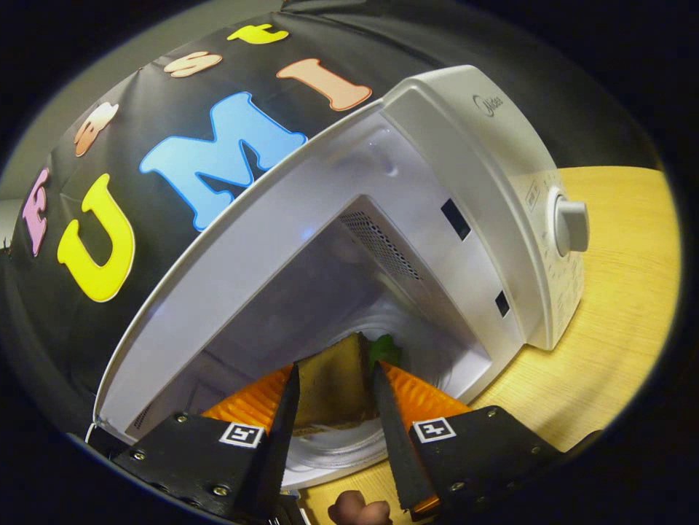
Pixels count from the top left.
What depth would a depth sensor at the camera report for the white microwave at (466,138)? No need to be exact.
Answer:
About 76 mm.
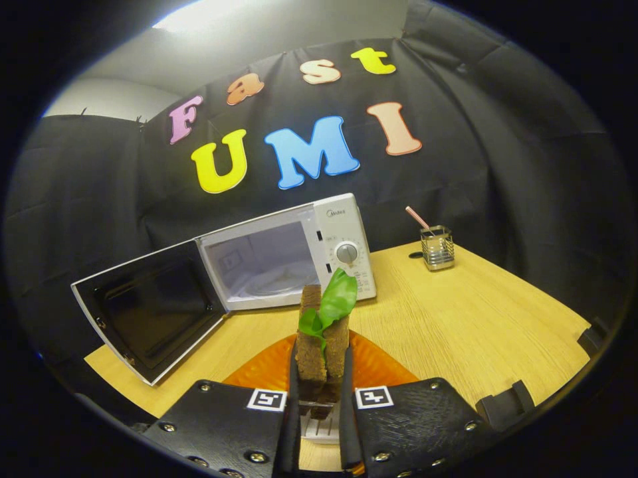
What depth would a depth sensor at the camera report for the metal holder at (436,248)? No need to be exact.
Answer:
About 474 mm.
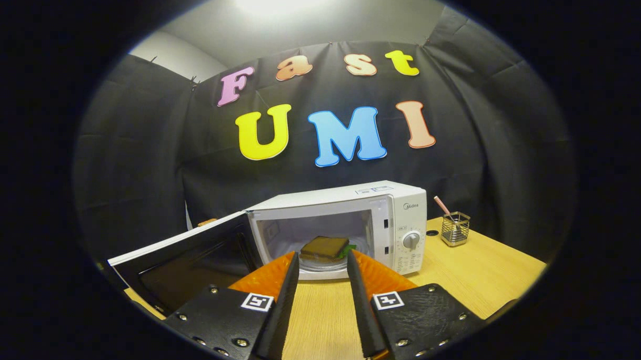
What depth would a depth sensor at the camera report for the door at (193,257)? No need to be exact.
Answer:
About 170 mm.
